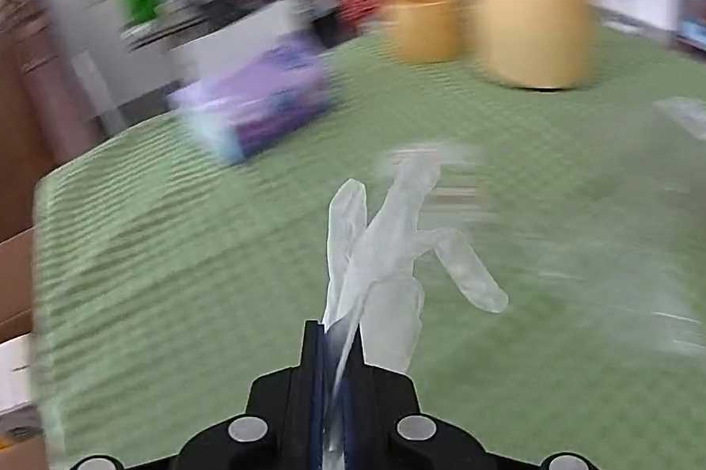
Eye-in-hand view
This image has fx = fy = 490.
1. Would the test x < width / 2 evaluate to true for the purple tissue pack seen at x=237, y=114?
yes
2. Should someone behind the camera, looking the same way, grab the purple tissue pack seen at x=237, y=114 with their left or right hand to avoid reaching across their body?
left
